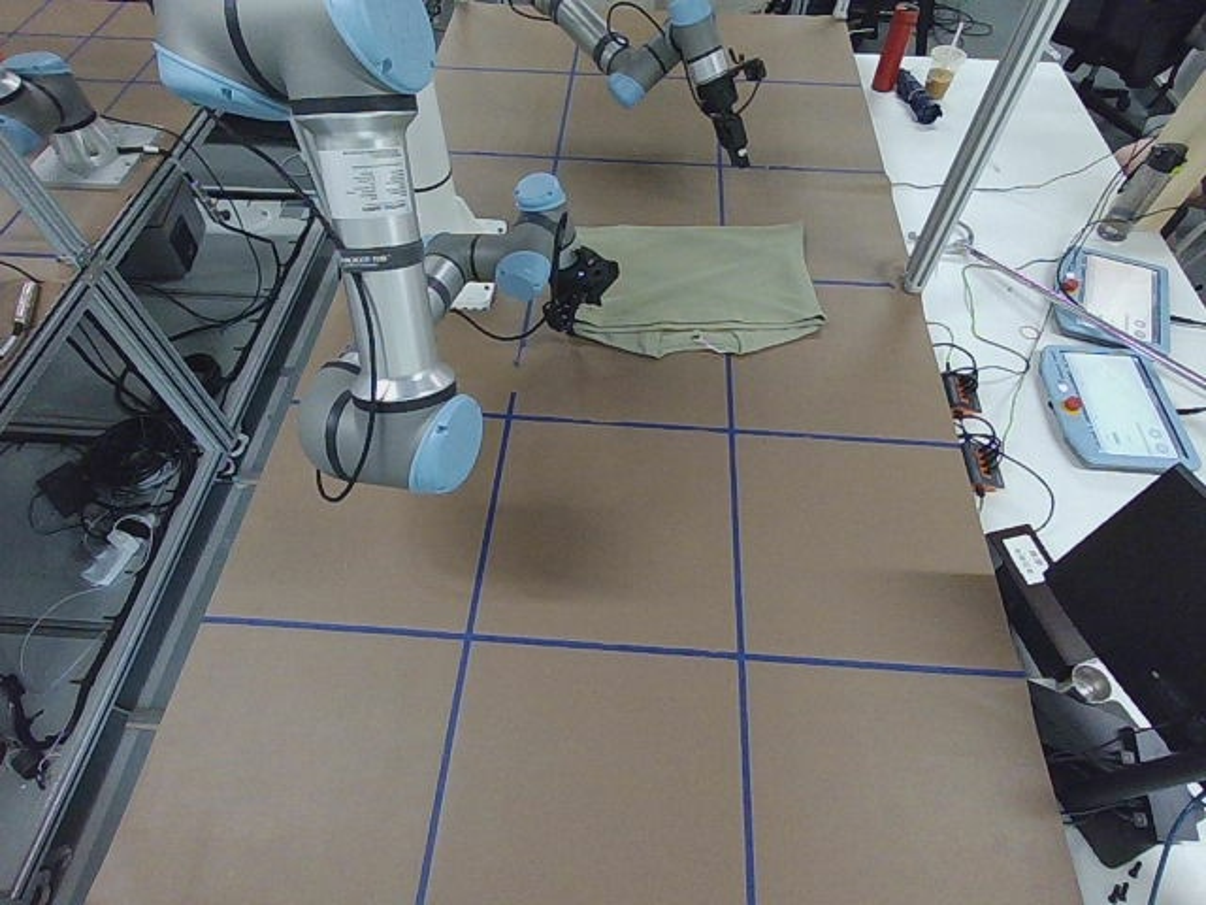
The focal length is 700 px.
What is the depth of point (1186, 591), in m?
0.80
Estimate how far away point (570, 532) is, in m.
1.12
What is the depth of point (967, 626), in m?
1.03
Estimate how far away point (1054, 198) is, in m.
1.80
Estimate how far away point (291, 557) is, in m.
1.09
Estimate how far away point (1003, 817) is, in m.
0.89
